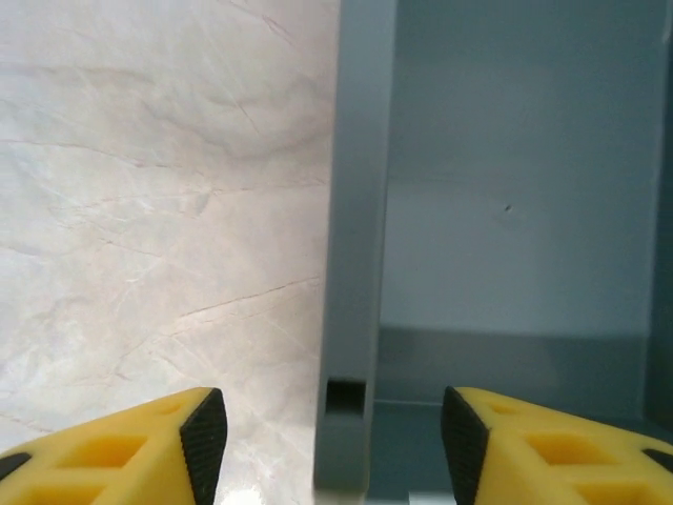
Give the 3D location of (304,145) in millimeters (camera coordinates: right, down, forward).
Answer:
(-12, -49, 187)

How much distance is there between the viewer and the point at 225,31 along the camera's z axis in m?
0.187

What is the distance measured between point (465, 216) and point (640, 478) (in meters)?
0.136

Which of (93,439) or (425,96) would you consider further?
(425,96)

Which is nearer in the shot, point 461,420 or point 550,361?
point 461,420

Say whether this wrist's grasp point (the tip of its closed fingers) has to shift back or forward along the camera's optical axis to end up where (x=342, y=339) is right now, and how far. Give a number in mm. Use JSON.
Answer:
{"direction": "back", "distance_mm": 21}

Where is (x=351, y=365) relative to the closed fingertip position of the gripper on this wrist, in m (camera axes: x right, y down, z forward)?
(0.003, -0.016, -0.021)

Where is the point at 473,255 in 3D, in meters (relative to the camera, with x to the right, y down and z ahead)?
(0.063, 0.001, 0.183)

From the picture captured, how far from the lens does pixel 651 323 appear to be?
17.8 centimetres

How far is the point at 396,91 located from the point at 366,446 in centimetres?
15.4

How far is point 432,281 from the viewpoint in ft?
0.601

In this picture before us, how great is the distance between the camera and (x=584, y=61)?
0.589 feet

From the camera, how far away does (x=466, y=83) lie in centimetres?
18.1

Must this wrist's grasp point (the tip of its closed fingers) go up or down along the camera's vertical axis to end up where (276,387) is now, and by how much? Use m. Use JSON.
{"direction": "down", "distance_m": 0.026}

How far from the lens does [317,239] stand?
0.187 meters

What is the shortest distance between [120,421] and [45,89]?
0.185 m

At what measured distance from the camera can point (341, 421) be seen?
0.073 m

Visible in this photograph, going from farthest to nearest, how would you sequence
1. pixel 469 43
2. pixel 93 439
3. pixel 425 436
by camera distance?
pixel 469 43 → pixel 425 436 → pixel 93 439

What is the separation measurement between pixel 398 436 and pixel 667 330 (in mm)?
121

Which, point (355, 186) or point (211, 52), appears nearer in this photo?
point (355, 186)

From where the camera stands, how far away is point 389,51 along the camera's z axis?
0.071 metres

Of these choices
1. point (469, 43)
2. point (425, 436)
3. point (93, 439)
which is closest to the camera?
point (93, 439)

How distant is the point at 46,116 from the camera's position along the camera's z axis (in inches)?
7.49

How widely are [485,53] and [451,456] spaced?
16.6cm

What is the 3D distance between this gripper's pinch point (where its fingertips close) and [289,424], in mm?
107

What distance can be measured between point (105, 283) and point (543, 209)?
0.201m

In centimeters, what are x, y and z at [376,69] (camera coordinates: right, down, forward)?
(0.8, -3.2, 7.1)
